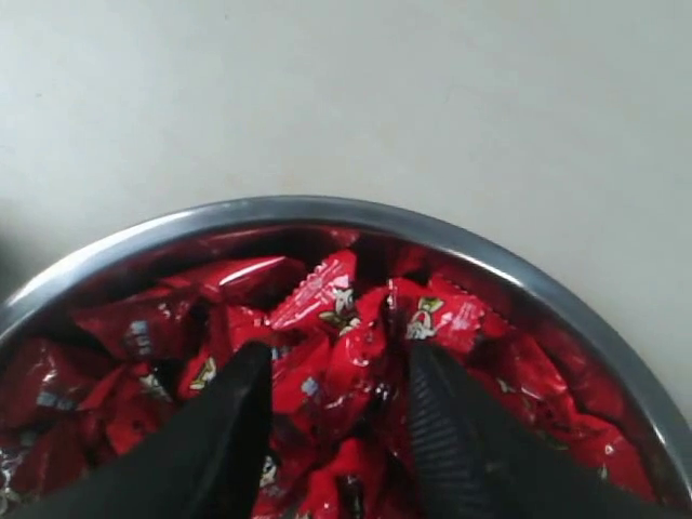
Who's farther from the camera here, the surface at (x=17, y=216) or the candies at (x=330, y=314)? the surface at (x=17, y=216)
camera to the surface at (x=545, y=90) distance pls 18.5 centimeters
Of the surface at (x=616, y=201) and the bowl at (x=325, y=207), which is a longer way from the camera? the surface at (x=616, y=201)
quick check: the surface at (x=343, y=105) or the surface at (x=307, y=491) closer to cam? the surface at (x=307, y=491)
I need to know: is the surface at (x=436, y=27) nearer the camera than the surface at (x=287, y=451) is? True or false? false
